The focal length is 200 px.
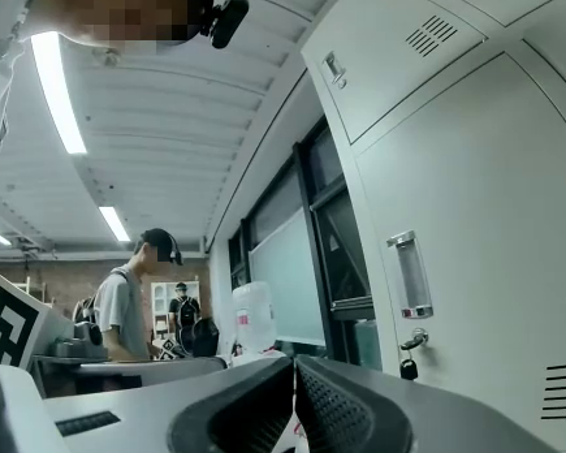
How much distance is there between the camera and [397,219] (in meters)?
0.233

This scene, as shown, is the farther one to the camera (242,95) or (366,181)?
(242,95)

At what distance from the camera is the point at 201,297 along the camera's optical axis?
3.915 metres

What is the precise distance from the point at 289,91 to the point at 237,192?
139.0cm

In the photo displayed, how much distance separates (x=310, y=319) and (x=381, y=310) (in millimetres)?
1527

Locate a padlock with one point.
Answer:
(407, 369)

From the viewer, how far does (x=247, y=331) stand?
1119mm

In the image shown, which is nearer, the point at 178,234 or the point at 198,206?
the point at 198,206

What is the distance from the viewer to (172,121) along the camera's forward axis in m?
1.692

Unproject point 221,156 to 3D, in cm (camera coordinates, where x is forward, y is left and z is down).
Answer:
(225.7, 71.1, -82.4)

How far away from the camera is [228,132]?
6.414ft

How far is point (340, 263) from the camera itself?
1.391 meters

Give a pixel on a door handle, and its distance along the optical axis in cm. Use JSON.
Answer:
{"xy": [404, 272], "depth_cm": 21.4}

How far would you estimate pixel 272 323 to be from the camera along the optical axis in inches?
46.05

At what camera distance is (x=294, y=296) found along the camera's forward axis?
1823 millimetres

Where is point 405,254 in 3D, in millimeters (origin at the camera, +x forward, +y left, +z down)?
(217, -151, 31)

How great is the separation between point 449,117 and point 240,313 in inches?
51.27

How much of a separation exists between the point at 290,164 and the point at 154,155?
4.984ft

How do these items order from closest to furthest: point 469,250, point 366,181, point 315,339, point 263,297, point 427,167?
point 469,250, point 427,167, point 366,181, point 263,297, point 315,339
